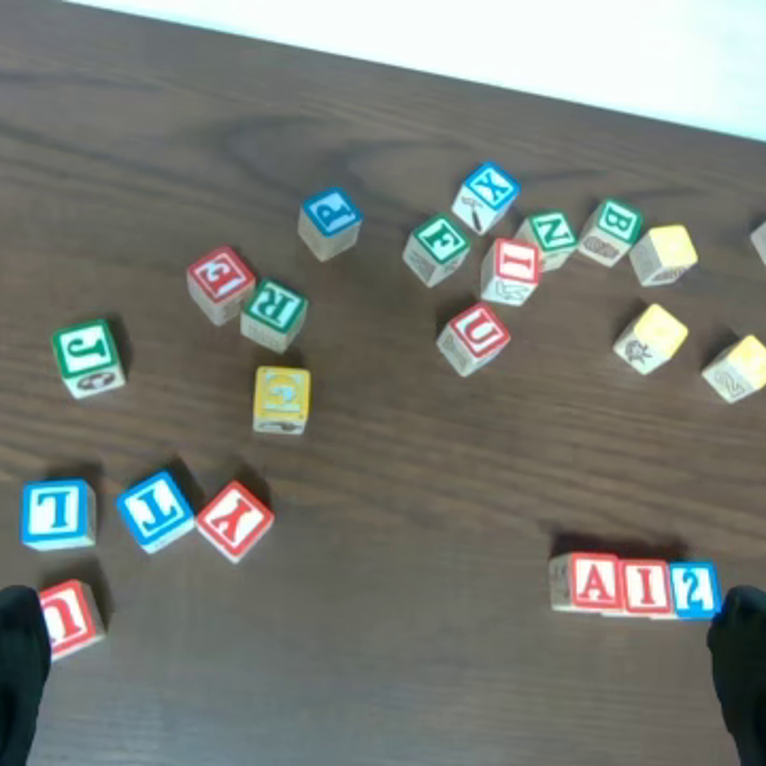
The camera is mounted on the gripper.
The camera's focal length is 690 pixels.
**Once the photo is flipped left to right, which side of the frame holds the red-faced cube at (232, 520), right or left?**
right

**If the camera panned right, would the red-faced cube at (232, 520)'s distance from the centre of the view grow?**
yes

